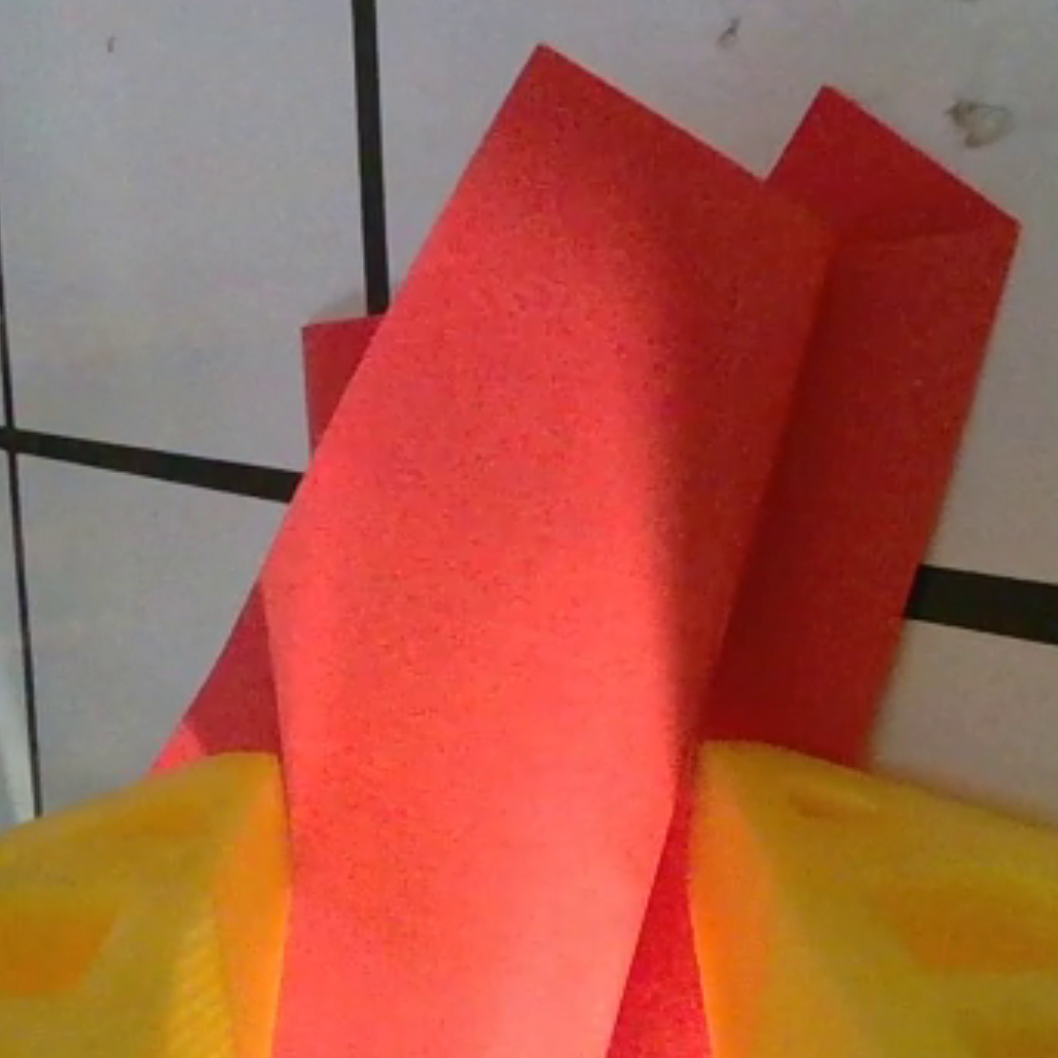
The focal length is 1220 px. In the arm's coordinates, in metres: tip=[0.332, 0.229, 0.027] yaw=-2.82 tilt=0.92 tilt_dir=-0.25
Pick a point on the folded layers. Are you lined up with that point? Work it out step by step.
Folded layers: at (581, 504)
Where the gripper would land if lowered straight down: (482, 811)
Gap right in the image ≈ 0.010 m
Gap up in the image ≈ 0.025 m
Image right, in the arm's axes = (cos(yaw), sin(yaw)) = (cos(-2.82), sin(-2.82)) = (-0.949, -0.316)
Image up, in the arm's axes = (-sin(yaw), cos(yaw)) = (0.316, -0.949)
Move = gap right × image right + gap up × image up = 0.010 × (-0.949, -0.316) + 0.025 × (0.316, -0.949) = (-0.002, -0.027) m
New position = tip + move = (0.332, 0.229) + (-0.002, -0.027) = (0.330, 0.202) m
Distance to move = √((-0.002)² + (-0.027)²) = 0.027 m
Lined up (within 0.02 m)? 0.027 ≥ 0.02, so no
